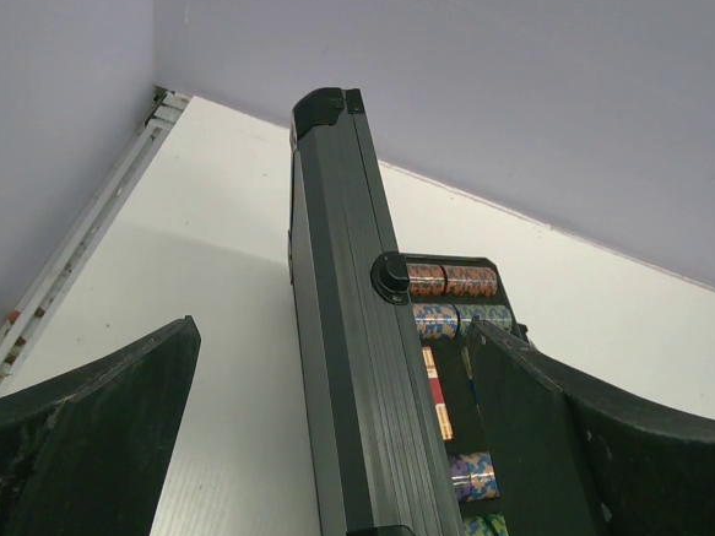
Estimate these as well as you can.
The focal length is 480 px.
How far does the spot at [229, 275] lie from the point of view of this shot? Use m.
About 0.520 m from the camera.

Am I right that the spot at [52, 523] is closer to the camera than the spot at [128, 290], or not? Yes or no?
yes

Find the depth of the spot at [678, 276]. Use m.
Looks like 0.785 m.

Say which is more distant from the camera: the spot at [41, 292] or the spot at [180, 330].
The spot at [41, 292] is deeper.

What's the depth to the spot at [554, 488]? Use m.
It's 0.088 m away.

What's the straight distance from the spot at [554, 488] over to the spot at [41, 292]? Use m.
About 0.518 m.

